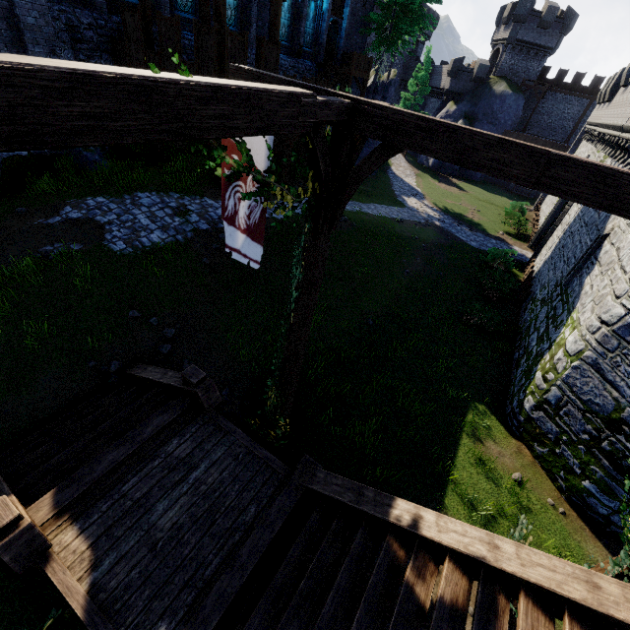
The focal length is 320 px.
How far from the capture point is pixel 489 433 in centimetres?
1011

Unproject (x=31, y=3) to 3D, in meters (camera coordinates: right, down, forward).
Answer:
(-9.61, -10.55, 10.66)

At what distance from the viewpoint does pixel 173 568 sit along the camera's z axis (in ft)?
14.1

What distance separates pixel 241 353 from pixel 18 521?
607 centimetres

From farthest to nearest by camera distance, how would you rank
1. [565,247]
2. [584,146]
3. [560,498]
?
[584,146] → [565,247] → [560,498]

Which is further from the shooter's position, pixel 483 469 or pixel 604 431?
pixel 483 469

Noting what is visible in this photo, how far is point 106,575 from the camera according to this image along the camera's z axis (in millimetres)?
4129

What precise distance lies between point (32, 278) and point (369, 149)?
29.2 metres

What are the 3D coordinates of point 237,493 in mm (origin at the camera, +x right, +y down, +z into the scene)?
(-1269, 2933, 5172)

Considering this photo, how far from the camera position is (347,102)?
138 inches

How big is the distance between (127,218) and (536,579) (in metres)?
12.6

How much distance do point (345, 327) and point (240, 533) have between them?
27.8ft

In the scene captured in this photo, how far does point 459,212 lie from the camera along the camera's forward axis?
2866 cm

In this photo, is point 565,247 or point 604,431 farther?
point 565,247

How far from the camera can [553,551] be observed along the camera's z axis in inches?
304

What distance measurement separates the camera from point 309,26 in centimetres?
2283

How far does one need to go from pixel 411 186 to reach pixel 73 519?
115ft

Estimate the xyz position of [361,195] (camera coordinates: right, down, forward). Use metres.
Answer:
(3.80, -9.73, 25.62)

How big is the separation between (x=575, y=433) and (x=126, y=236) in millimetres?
14149

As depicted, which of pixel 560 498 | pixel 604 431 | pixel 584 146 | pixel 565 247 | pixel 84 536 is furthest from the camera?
pixel 584 146

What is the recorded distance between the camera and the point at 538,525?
8141 mm

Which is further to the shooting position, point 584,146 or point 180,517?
point 584,146

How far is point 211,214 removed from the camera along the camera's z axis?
11.7 m
